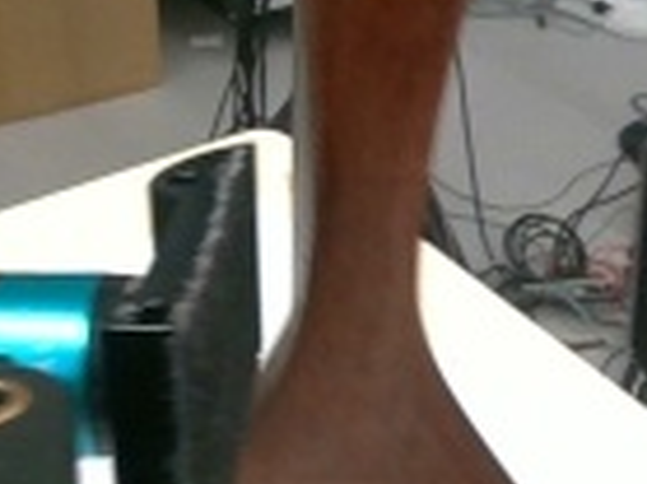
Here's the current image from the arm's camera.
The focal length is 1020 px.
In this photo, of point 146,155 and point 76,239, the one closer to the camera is point 76,239.
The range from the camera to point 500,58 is 2.36 meters.
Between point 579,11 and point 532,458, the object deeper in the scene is point 579,11.
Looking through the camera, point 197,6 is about 2.45 meters away.
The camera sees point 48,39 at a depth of 1.94 meters.
